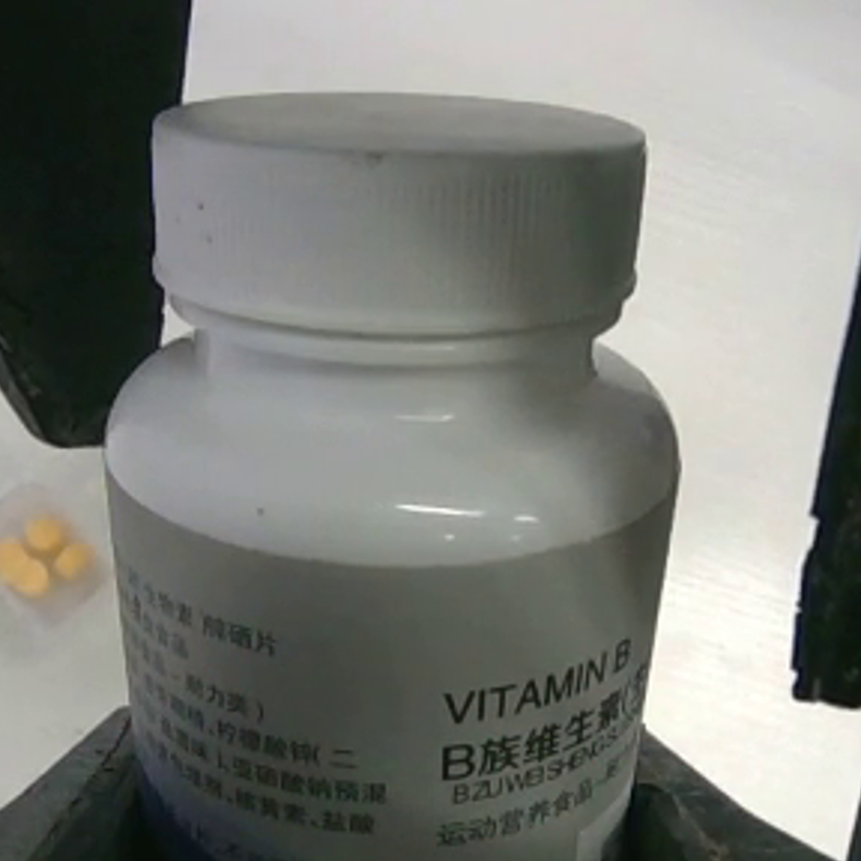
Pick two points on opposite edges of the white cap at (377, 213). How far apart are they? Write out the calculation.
Physical size ≈ 3.6 cm
Endpoints: (156, 213), (638, 213)
Size in pixels = 638 − 156 = 482 px
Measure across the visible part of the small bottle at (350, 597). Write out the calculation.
Physical size ≈ 4.5 cm
Endpoints: (124, 597), (659, 597)
Size in pixels = 659 − 124 = 535 px
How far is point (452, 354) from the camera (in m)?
0.084
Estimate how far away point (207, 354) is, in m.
0.090
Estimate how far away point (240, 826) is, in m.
0.100
